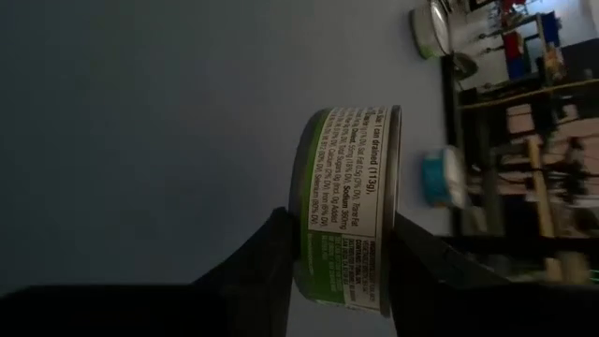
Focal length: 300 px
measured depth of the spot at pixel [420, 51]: 18.3 in
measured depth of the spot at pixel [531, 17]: 157.9 in
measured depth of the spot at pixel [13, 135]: 4.3 in
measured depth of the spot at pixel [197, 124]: 6.6 in
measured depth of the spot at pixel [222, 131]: 7.1 in
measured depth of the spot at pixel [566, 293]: 1.4 in
